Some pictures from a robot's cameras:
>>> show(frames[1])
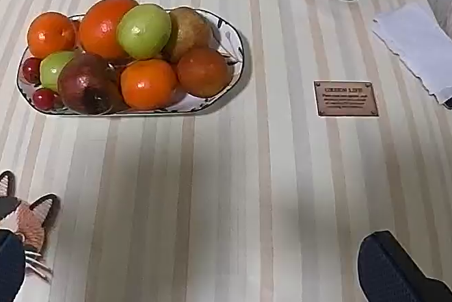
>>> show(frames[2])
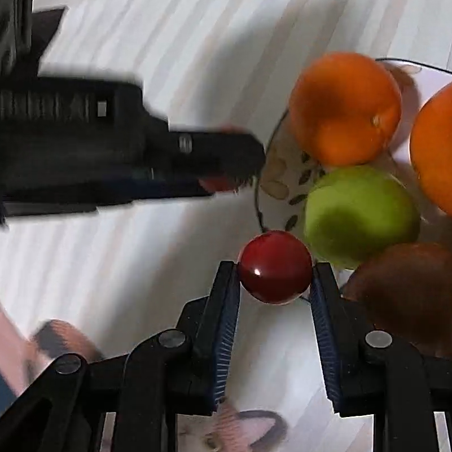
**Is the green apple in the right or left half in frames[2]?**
right

